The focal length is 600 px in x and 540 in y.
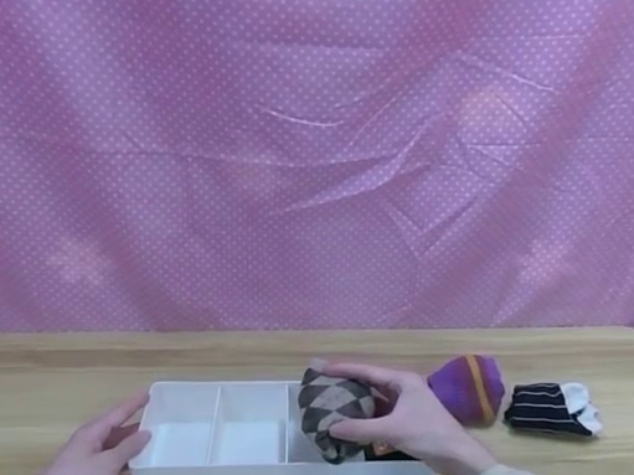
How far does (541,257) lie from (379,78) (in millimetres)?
355

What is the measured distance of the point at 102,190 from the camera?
715mm

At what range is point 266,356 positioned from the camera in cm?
78.8

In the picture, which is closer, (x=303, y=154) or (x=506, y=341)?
(x=303, y=154)

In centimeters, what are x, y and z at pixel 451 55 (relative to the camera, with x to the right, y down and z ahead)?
(15.0, -22.6, 66.4)

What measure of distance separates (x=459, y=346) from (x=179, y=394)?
15.57 inches

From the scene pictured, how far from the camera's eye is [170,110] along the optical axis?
68.0 centimetres

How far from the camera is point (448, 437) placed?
0.501 metres

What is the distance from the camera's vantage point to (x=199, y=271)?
78.7cm

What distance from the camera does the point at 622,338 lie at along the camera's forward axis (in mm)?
827

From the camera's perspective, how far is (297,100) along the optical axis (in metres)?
0.650

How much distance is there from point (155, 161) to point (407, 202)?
1.018ft

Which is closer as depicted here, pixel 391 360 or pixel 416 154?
pixel 416 154

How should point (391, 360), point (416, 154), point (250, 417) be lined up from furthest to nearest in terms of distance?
point (391, 360), point (416, 154), point (250, 417)

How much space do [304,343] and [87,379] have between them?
280 mm

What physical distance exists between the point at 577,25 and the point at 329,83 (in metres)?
0.272

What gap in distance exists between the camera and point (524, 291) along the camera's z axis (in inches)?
32.53

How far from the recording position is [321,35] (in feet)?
2.008

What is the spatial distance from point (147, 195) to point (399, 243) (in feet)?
1.058

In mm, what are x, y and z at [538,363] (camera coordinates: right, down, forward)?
(297, 187, 794)

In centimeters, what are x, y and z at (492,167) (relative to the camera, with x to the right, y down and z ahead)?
(21.1, -9.3, 71.5)

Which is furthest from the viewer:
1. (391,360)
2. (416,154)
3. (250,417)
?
(391,360)

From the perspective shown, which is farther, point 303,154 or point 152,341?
point 152,341
